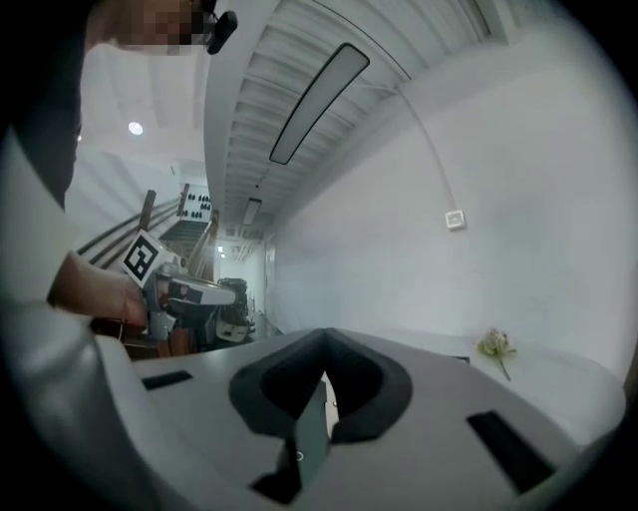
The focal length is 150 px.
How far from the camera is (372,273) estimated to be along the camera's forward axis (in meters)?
1.050

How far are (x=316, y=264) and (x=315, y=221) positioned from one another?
1.712 feet

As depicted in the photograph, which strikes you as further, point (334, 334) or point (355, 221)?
point (355, 221)

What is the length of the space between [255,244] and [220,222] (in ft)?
5.042

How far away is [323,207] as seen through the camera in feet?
5.386

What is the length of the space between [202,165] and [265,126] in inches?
178.33

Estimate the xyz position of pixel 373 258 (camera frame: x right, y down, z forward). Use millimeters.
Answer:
(358, 36, 1052)

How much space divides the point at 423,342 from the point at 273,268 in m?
2.905

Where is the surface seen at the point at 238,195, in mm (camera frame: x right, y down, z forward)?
(-1571, -1090, 2460)

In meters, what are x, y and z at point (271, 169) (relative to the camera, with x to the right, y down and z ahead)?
(-0.739, -1.205, 1.906)

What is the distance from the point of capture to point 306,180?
2070mm

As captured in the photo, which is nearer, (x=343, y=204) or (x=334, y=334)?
(x=334, y=334)

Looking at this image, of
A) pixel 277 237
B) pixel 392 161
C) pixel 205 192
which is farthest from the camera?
pixel 205 192

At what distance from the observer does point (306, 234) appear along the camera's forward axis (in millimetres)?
1943

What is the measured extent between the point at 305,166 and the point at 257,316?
3781 millimetres

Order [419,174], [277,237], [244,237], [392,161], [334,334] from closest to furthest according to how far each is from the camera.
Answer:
1. [334,334]
2. [419,174]
3. [392,161]
4. [277,237]
5. [244,237]

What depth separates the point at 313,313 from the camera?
5.543ft

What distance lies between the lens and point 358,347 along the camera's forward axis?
7.9 cm

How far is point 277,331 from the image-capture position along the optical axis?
2753mm

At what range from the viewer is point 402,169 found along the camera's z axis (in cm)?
86.1

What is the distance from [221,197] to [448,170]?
9.240 feet

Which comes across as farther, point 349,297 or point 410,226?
point 349,297

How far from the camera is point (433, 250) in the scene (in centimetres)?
70.8
